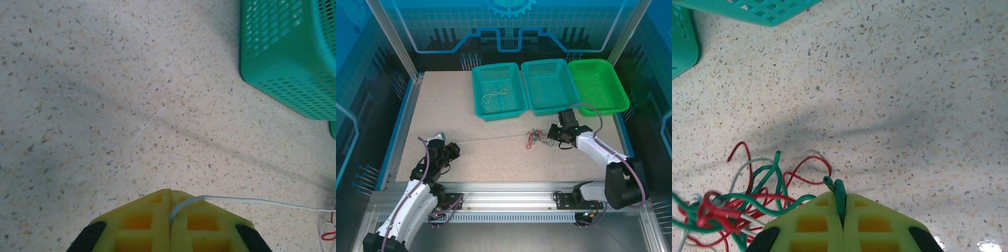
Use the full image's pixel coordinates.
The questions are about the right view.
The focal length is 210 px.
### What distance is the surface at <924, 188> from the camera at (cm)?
14.3 centimetres.

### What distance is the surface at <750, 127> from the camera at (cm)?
19.0 centimetres.

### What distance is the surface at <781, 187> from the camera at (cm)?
17.7 centimetres.

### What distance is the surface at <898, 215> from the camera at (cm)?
6.9 centimetres.

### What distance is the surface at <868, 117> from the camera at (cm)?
15.6 centimetres.

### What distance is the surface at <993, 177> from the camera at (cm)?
13.0 centimetres.

